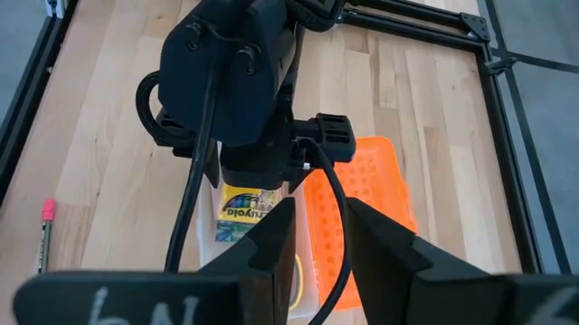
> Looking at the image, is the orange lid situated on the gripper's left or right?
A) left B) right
B
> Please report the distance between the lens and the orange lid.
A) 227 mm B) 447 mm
B
